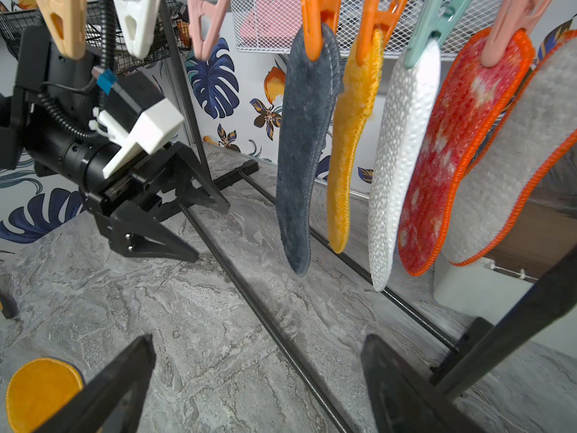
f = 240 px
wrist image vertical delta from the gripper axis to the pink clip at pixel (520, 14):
Up: 120 mm
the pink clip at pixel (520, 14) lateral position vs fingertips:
Right: 146 mm
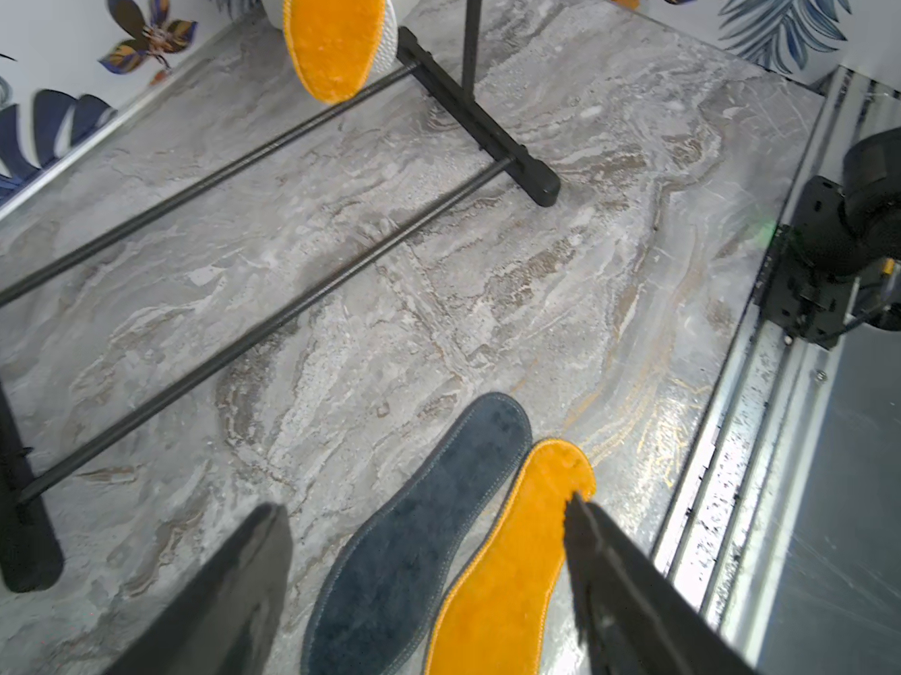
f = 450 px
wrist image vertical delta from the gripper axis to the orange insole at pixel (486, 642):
Down: 303 mm
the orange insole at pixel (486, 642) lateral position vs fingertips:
Right: 43 mm
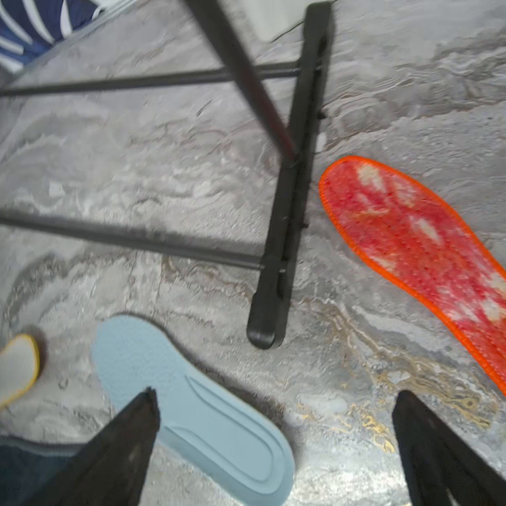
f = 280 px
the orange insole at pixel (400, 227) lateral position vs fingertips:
Right: 101 mm
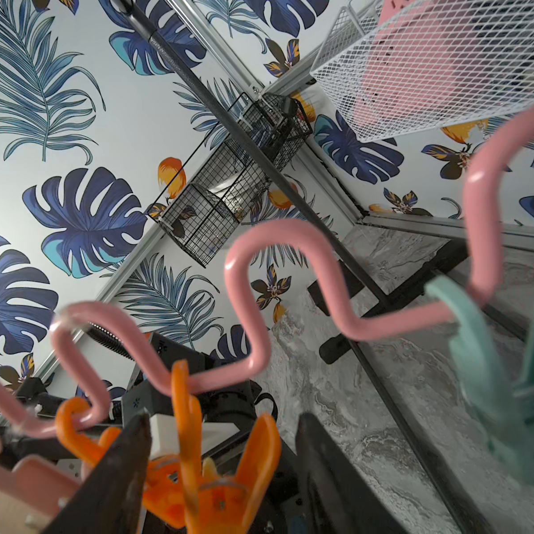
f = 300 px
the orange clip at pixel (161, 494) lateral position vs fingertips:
Left: 23 mm
